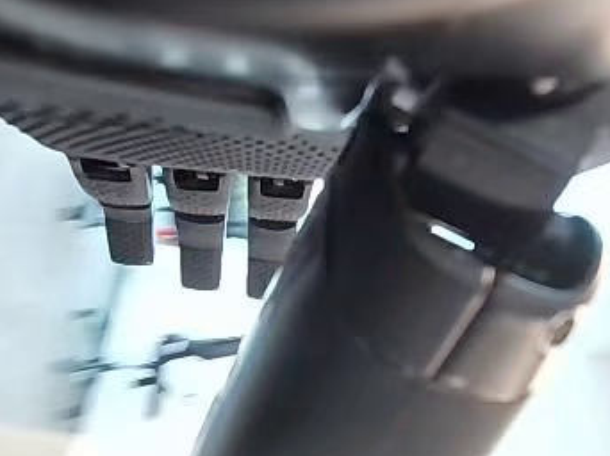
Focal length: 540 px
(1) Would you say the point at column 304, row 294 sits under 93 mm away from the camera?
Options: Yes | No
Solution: Yes
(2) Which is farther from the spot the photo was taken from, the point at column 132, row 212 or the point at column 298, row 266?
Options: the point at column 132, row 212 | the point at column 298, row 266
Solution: the point at column 132, row 212
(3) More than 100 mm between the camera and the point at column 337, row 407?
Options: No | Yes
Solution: No
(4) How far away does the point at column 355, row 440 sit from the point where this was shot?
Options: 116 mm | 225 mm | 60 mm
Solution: 60 mm
